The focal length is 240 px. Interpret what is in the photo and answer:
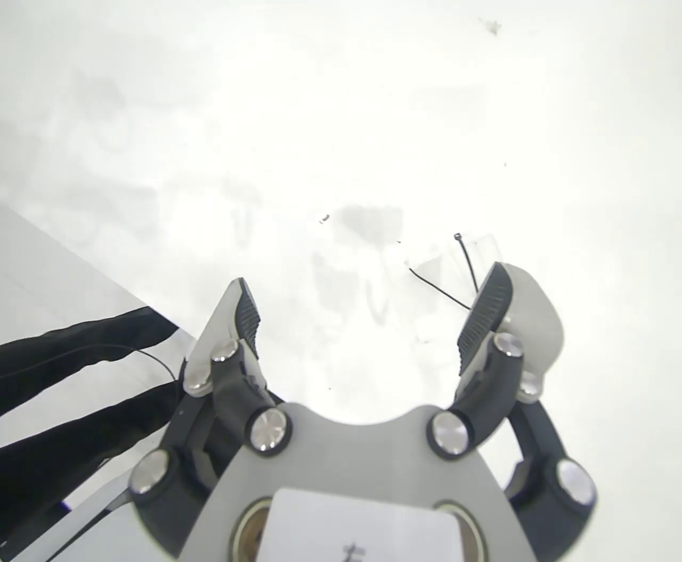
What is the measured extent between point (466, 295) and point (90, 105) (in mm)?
451

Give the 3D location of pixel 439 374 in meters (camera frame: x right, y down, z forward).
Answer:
(0.081, 0.116, 0.245)

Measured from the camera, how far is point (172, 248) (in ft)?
0.895

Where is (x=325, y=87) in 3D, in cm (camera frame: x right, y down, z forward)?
(-3.3, -16.2, 21.9)

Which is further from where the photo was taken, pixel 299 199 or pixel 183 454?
pixel 299 199

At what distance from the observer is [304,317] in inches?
10.22

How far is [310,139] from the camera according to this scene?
0.750 ft

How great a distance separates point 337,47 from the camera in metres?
0.212

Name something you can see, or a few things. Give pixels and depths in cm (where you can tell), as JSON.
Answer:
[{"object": "zip tie", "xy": [470, 266]}, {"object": "white counter", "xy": [267, 132], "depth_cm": 23.4}]

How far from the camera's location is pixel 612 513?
0.237 m

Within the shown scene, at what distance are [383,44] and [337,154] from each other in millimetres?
98

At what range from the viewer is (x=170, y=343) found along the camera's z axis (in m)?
1.127

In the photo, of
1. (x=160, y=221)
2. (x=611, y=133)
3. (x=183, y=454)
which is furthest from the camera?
(x=160, y=221)

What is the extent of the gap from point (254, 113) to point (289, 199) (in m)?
0.089

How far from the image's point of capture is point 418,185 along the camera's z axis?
8.65 inches

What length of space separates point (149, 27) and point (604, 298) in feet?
1.653

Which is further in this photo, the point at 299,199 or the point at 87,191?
the point at 87,191

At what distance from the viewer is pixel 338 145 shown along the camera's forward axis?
0.740 feet
